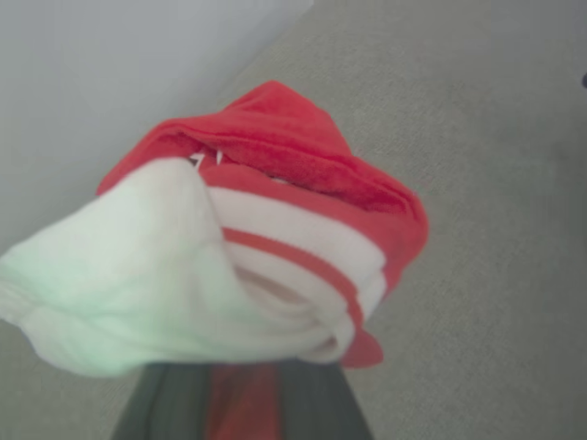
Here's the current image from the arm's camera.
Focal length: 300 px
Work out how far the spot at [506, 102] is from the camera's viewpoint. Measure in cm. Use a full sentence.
The distance from the camera to the spot at [506, 102] is 34.4 cm.
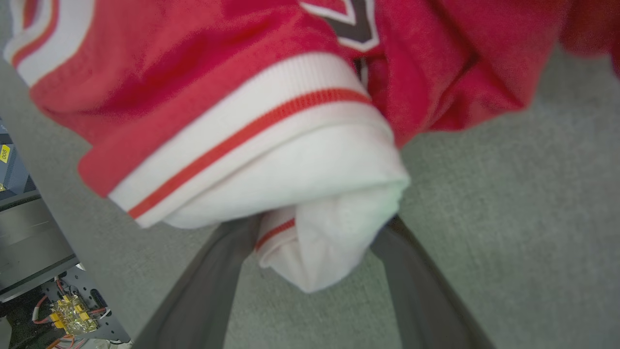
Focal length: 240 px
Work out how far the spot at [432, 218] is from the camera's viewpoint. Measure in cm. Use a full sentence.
The distance from the camera to the spot at [432, 218] is 8.7 cm.
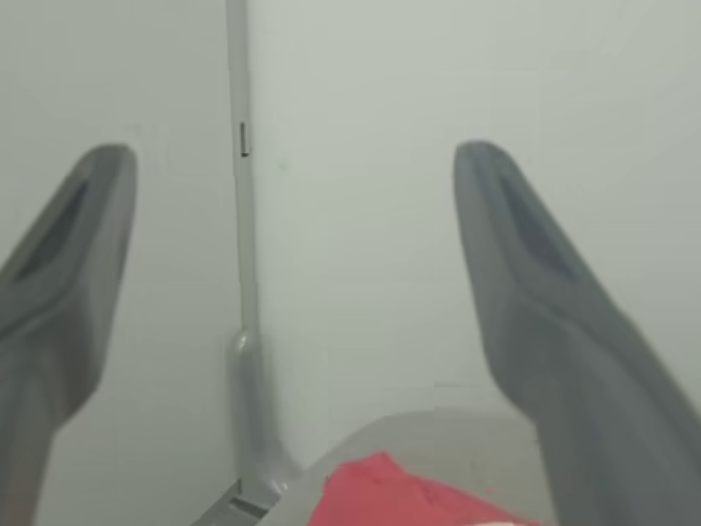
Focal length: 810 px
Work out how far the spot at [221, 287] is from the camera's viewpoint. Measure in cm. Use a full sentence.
The distance from the camera to the spot at [221, 287] is 83.9 cm.
